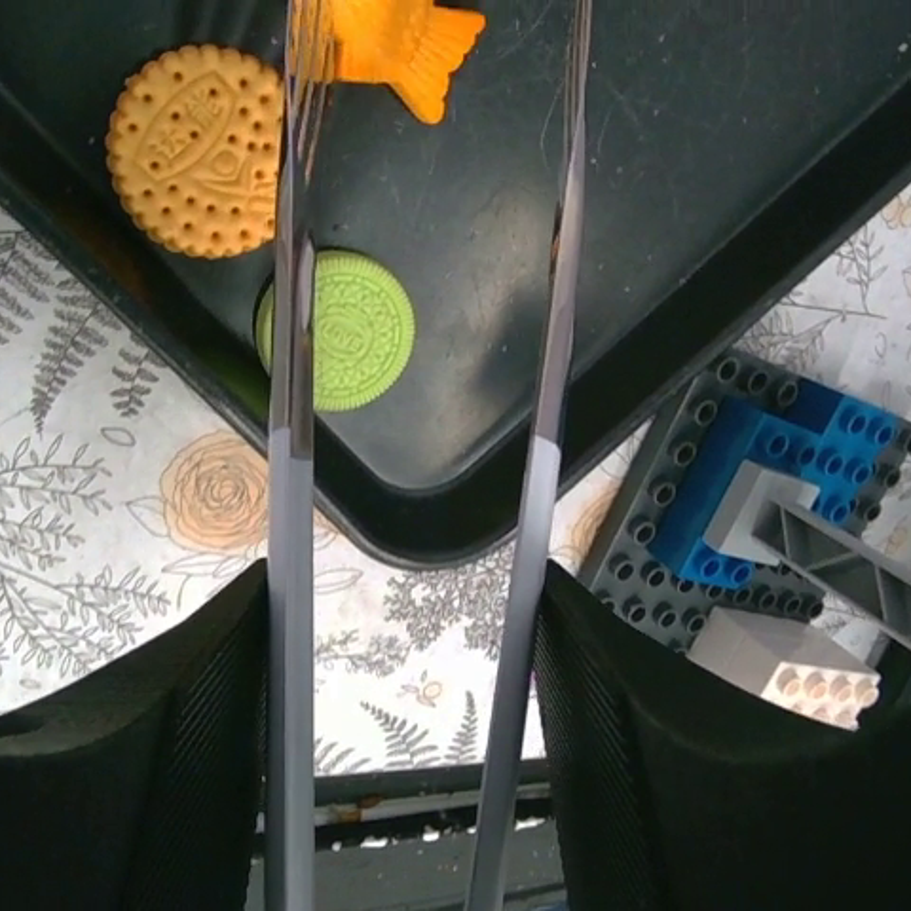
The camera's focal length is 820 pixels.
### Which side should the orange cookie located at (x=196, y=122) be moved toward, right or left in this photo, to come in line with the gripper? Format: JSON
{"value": "right"}

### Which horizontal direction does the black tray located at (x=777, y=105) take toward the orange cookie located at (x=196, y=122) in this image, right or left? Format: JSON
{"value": "left"}

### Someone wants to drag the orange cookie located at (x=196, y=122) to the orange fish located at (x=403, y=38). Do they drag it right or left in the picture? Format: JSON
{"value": "right"}

